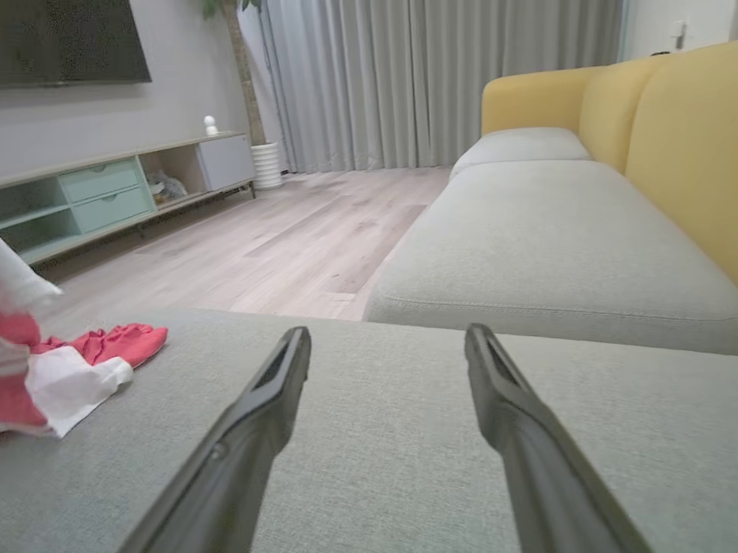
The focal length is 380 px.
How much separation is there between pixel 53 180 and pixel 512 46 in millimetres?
3225

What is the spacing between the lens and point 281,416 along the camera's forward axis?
8.0 cm

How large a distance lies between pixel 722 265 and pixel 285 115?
3968 mm

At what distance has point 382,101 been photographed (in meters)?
3.61

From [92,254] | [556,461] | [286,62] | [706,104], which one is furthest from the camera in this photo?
[286,62]

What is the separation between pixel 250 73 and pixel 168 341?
11.101 ft

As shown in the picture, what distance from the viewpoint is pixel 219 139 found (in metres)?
2.77

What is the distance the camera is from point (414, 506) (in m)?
0.23

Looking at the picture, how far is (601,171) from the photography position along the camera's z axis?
3.736ft

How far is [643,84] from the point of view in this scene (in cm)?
125.6

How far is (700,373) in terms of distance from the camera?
31.3cm

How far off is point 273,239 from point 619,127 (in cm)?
163.1

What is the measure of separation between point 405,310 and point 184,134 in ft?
9.52

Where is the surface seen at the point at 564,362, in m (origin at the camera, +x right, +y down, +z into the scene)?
(0.183, 0.081, 0.346)

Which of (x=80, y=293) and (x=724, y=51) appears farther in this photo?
(x=80, y=293)

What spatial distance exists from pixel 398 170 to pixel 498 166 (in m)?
2.44

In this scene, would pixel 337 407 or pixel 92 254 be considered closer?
pixel 337 407

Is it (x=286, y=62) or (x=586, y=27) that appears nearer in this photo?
(x=586, y=27)

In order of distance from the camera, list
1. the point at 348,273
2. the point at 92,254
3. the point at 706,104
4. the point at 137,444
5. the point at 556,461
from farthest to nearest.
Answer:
the point at 92,254
the point at 348,273
the point at 706,104
the point at 137,444
the point at 556,461

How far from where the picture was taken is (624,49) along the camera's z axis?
2.69m

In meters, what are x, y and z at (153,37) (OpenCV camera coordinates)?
(-1.427, -1.585, 2.659)

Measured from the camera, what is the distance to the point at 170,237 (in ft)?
7.86

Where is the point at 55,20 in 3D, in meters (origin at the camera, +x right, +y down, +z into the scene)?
(-1.608, -1.316, 2.025)
